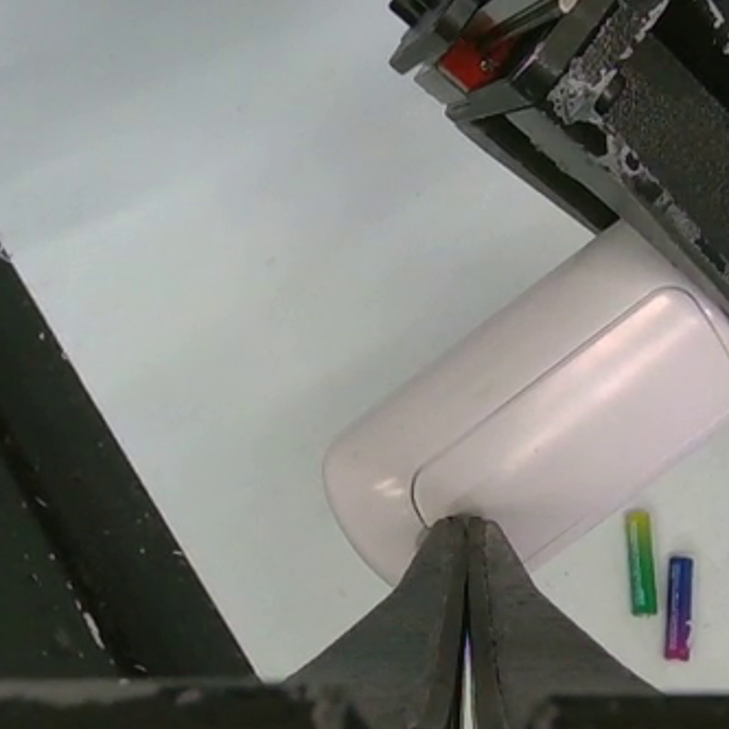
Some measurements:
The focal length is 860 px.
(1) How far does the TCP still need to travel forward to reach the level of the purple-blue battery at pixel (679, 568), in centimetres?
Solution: 10.5 centimetres
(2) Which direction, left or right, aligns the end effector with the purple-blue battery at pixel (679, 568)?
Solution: right
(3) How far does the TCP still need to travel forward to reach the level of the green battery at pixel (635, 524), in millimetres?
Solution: 121 millimetres
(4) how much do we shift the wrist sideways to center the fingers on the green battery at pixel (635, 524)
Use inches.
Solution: right 2.8 inches
